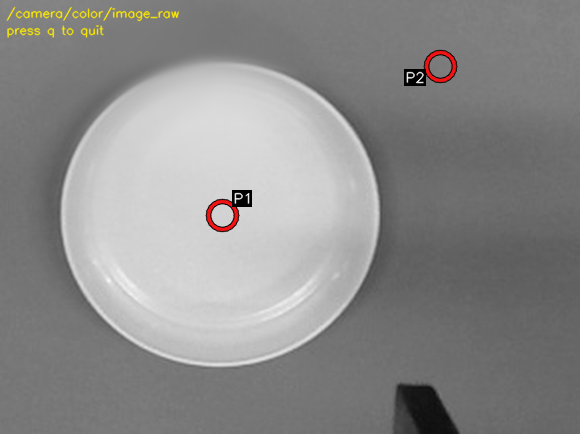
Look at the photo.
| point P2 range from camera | 0.487 m |
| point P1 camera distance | 0.502 m |
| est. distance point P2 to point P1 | 0.169 m |
